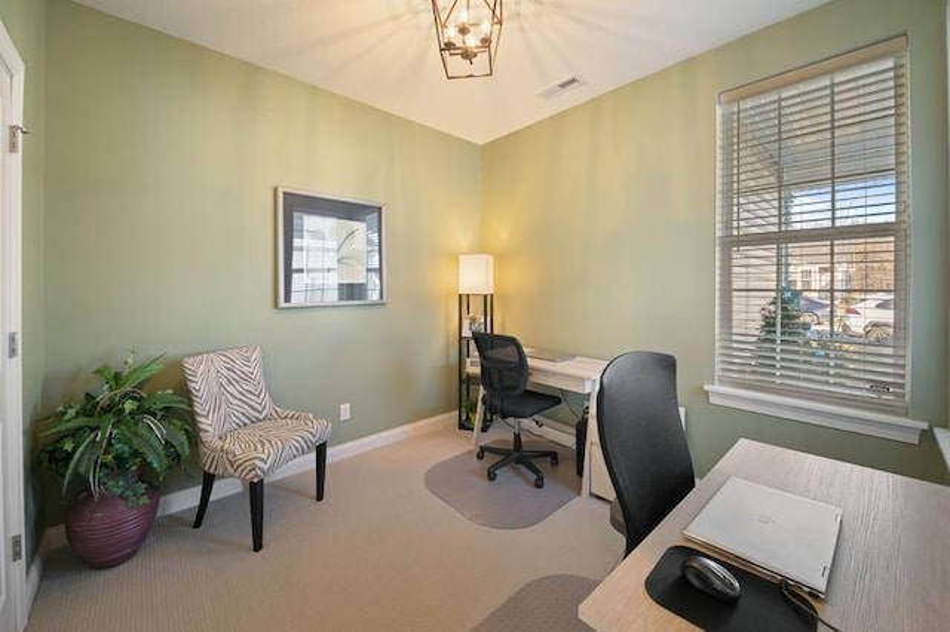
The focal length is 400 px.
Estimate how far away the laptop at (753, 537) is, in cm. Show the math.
Edges: (684, 528), (826, 592)
Real span ~ 35.2 cm
Apparent span = sqrt((826 - 684)**2 + (592 - 528)**2) = 156 px
Distance from the camera = focal length * real span / apparent span = 400 * 35.2 / 156 = 90.3 cm
